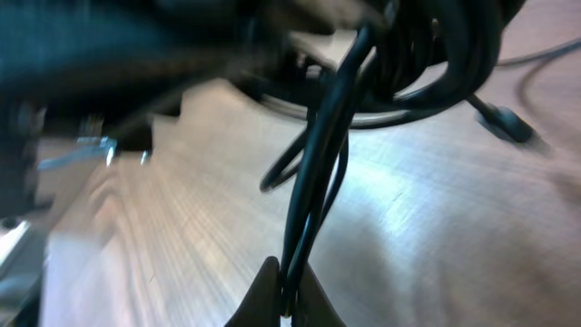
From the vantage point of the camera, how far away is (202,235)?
27.8 centimetres

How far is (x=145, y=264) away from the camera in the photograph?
1.044 feet

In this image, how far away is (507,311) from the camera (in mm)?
120

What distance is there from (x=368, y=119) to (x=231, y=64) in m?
0.165

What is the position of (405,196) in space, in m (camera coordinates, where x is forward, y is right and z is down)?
(0.172, 0.069, 0.020)

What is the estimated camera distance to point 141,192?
42.5cm

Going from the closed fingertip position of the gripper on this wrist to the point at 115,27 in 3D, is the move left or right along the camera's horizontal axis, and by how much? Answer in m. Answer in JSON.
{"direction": "left", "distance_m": 0.034}

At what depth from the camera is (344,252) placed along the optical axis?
179 millimetres

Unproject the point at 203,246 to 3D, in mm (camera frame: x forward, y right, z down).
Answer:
(269, -77, 77)

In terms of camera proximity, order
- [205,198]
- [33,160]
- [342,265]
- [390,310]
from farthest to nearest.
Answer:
1. [205,198]
2. [342,265]
3. [390,310]
4. [33,160]

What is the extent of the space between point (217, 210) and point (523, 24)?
0.888 feet

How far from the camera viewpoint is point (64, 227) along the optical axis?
1.942ft

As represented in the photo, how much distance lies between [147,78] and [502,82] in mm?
188

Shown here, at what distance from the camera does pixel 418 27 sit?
68 mm

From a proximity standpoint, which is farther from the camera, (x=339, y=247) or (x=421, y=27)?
(x=339, y=247)

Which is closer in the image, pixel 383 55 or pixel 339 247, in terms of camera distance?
pixel 383 55

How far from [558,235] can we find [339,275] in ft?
0.343

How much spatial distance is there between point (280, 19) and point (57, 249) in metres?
0.675

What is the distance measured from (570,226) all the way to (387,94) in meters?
0.110

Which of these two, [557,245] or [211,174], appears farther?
[211,174]

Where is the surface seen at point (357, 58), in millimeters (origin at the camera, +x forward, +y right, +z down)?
(73, 17, -26)

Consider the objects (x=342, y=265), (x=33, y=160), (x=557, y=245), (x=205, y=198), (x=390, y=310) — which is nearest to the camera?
(x=33, y=160)

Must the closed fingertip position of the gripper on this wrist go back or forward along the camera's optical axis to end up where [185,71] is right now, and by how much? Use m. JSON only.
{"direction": "back", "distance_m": 0.021}

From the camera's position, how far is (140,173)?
0.463 meters

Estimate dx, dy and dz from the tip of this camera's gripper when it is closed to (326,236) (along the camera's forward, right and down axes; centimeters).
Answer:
(9.9, 2.6, 1.3)

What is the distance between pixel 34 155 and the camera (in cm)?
9.3

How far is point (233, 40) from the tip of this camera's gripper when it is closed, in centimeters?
7.0
